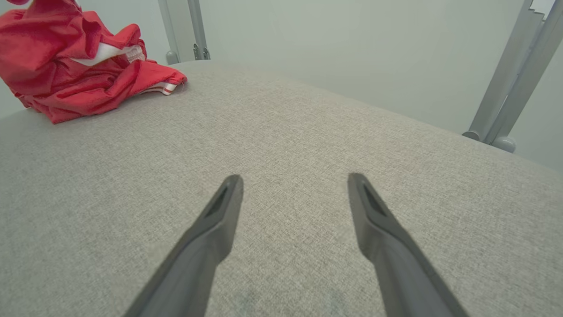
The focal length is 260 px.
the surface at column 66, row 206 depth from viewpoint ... 0.203m.
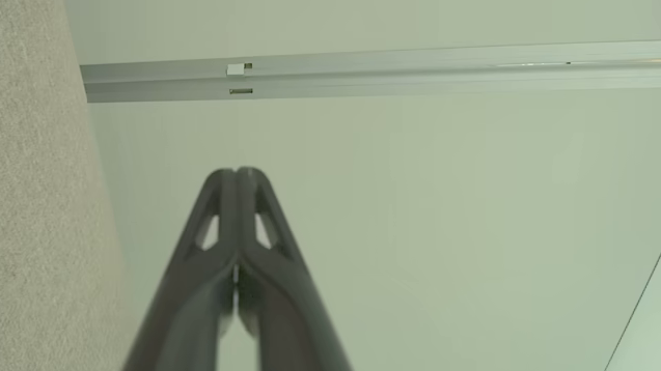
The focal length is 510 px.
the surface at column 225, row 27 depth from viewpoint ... 0.634m.
